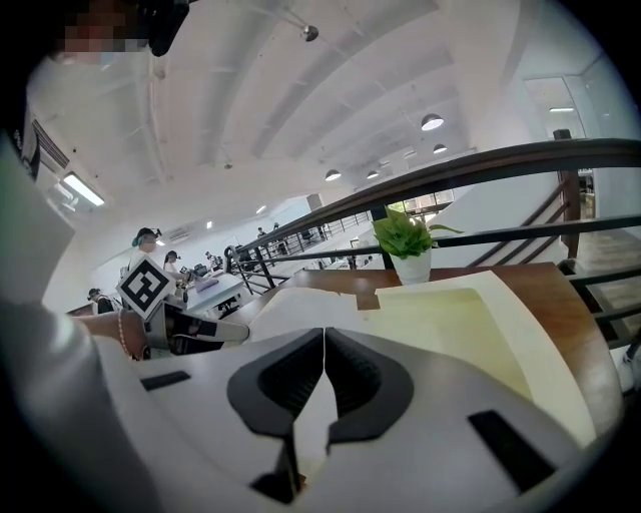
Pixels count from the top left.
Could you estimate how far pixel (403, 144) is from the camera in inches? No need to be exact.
171 inches.
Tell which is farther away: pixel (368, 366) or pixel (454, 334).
Pixel (454, 334).
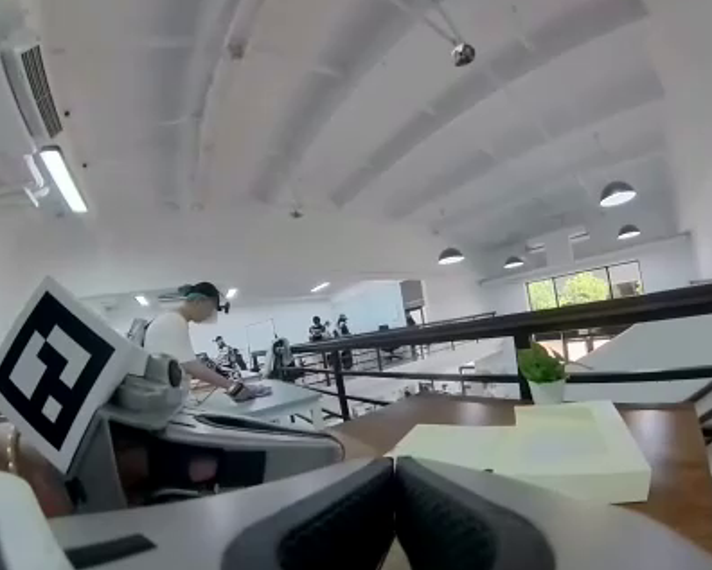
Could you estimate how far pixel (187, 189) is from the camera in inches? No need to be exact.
145 inches.
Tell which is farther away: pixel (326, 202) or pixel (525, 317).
Pixel (326, 202).
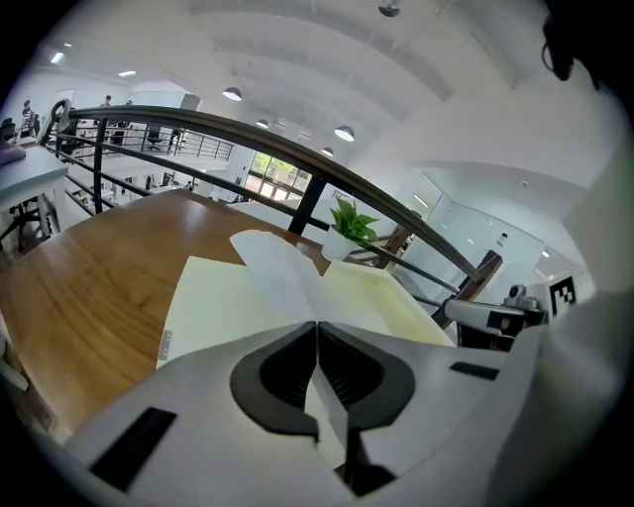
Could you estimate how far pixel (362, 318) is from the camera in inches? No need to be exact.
12 inches.
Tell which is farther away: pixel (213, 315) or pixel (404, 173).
Pixel (404, 173).
